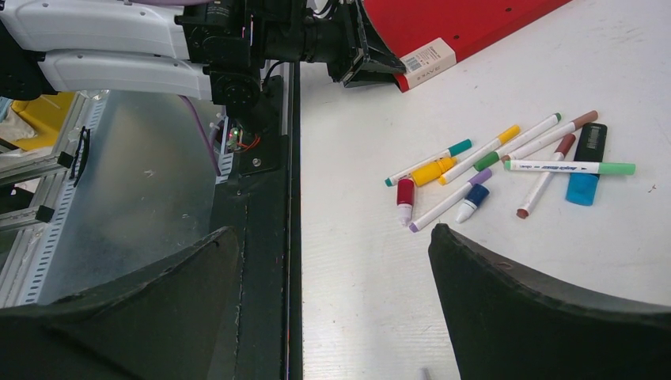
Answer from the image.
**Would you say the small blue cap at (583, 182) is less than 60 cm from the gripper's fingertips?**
yes

